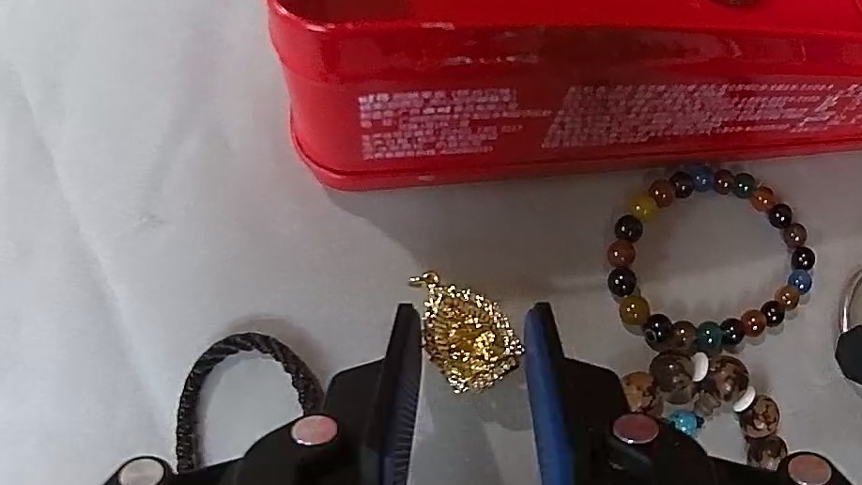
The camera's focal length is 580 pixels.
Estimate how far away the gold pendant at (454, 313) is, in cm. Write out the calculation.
Actual span ≈ 3.2 cm
Edges: (431, 271), (494, 383)
Apparent span = √((494 - 431)² + (383 - 271)²) = 129 px
Distance = focal length · actual span / apparent span = 580 · 3.2 / 129 = 14.4 cm
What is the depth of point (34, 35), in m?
0.16
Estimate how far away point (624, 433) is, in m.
0.08
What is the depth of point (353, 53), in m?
0.10
